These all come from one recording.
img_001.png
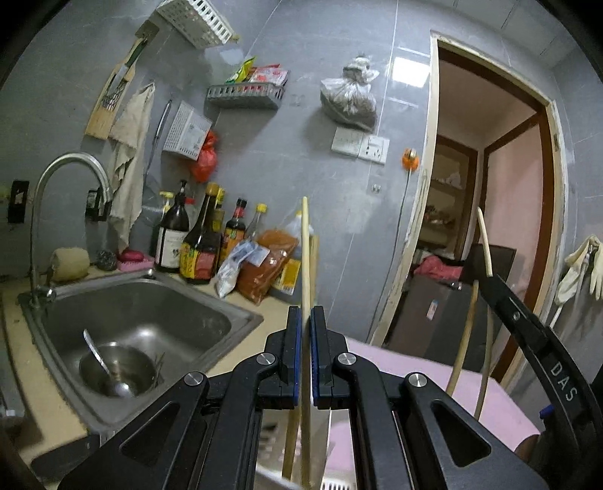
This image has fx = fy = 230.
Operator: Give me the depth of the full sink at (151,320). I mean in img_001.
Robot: Roughly 47.9 centimeters.
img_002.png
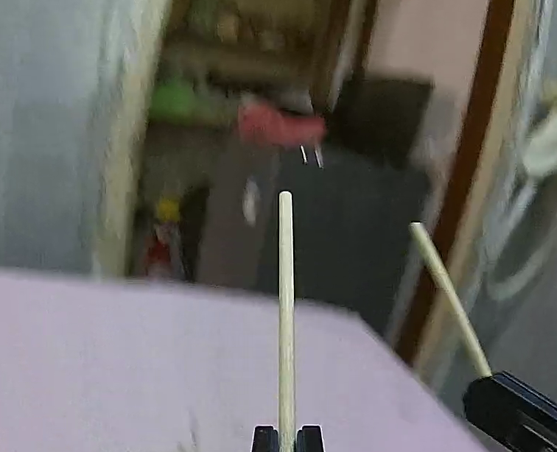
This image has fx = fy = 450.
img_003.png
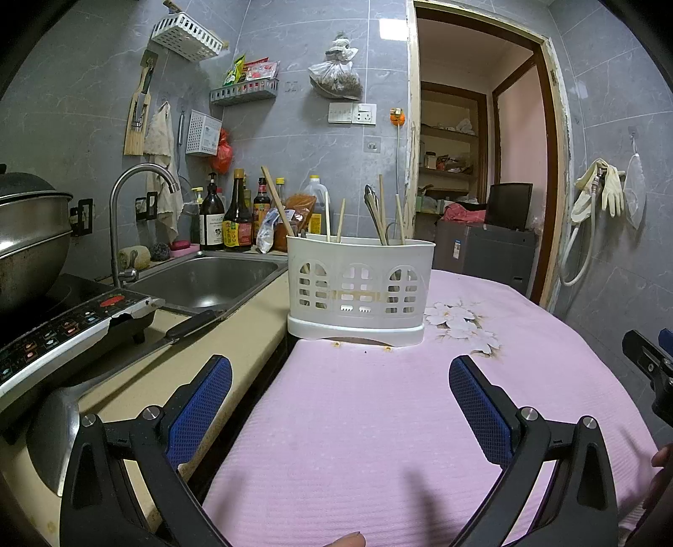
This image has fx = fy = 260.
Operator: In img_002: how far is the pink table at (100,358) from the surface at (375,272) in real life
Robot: Roughly 105.6 centimeters.
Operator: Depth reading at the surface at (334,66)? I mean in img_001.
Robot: Roughly 62.4 centimeters.
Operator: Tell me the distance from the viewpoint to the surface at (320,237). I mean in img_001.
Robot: Roughly 68.6 centimeters.
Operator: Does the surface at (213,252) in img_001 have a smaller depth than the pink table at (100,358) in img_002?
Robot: No.
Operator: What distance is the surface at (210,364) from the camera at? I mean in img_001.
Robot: Roughly 28.4 centimeters.
